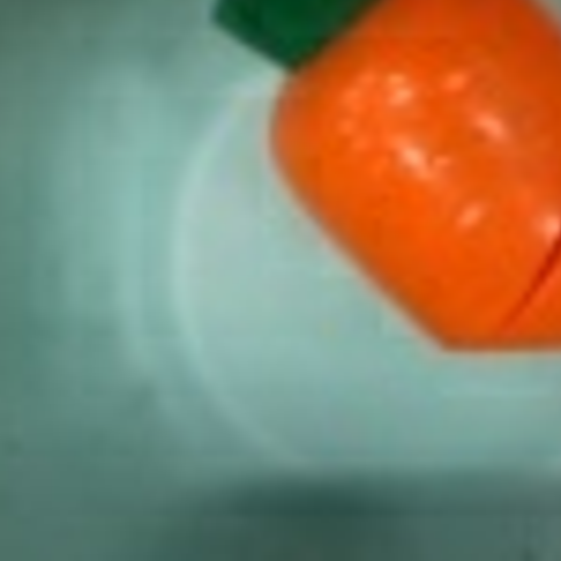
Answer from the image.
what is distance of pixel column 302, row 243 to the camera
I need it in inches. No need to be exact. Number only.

6

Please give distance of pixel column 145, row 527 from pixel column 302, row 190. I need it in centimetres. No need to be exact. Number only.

6

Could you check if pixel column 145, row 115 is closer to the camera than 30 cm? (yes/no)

Yes

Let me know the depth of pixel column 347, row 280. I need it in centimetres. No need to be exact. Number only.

16

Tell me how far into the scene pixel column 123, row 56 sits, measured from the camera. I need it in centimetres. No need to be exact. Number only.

14

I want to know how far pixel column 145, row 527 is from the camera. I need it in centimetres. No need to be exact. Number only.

16

